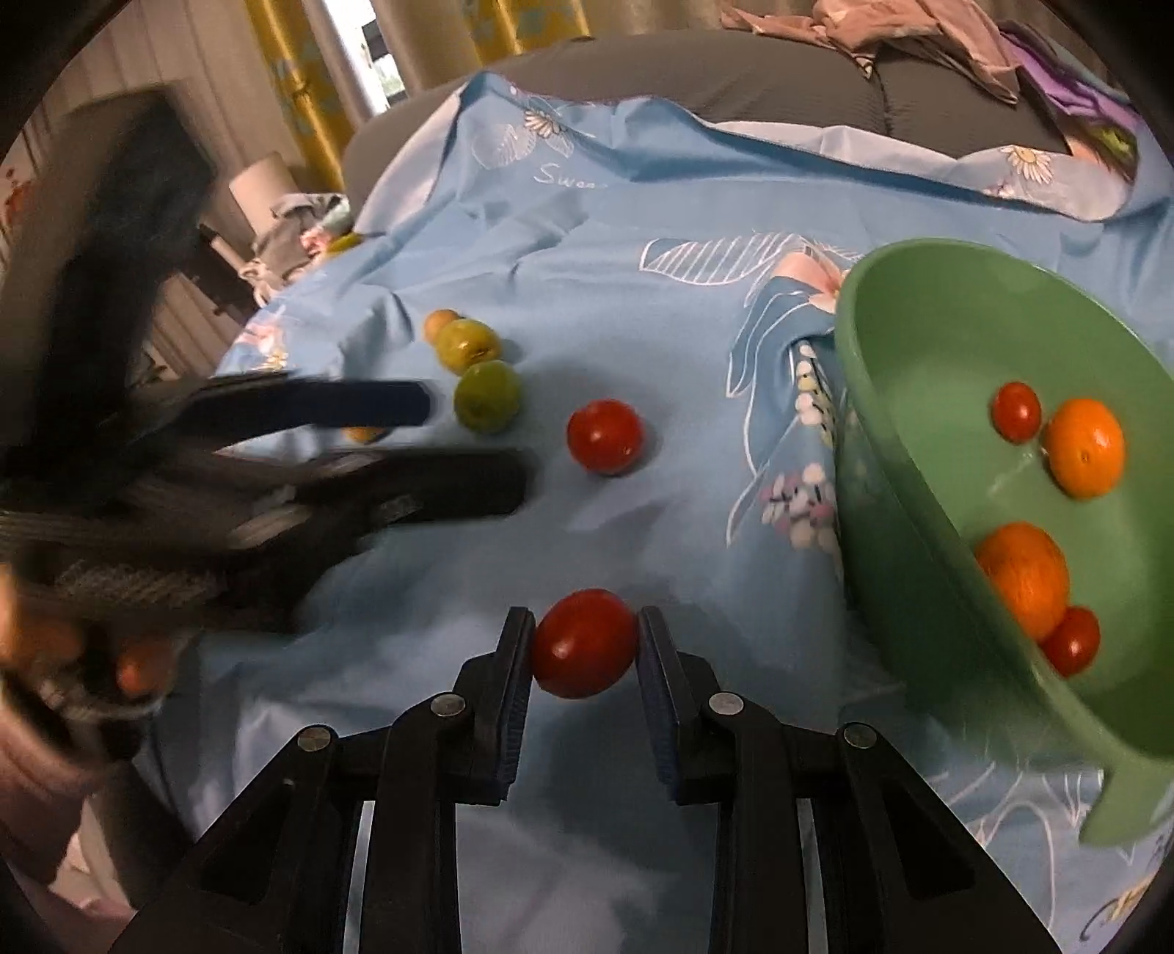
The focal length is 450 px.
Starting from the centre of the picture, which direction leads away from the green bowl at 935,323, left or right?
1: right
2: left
2
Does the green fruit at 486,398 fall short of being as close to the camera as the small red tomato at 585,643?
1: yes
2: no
1
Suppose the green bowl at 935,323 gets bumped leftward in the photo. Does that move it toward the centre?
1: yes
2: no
1
